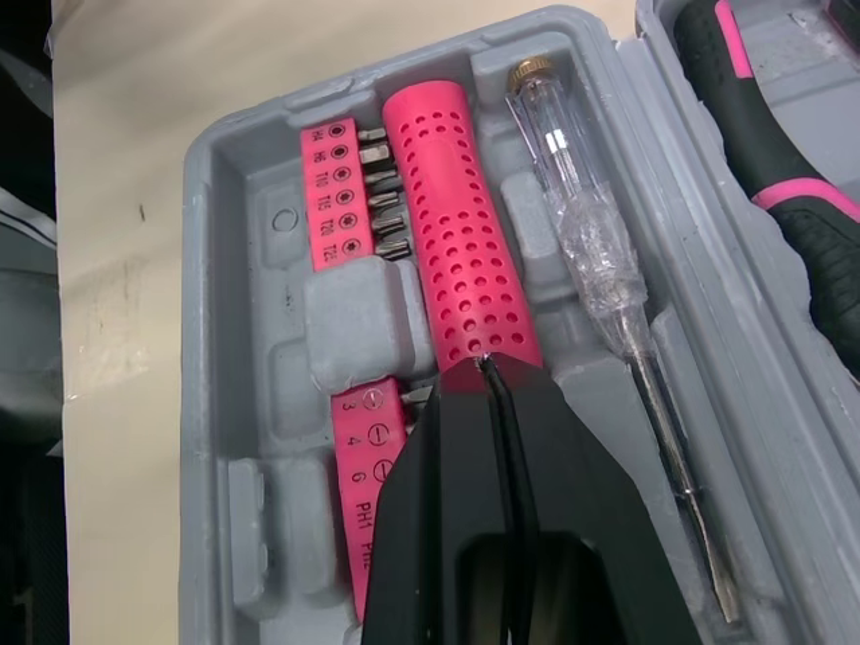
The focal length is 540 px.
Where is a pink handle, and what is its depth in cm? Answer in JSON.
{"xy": [479, 315], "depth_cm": 11.6}
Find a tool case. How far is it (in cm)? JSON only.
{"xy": [766, 395], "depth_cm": 10.0}
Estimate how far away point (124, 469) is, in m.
0.142
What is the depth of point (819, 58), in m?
0.129
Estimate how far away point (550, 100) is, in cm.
13.7
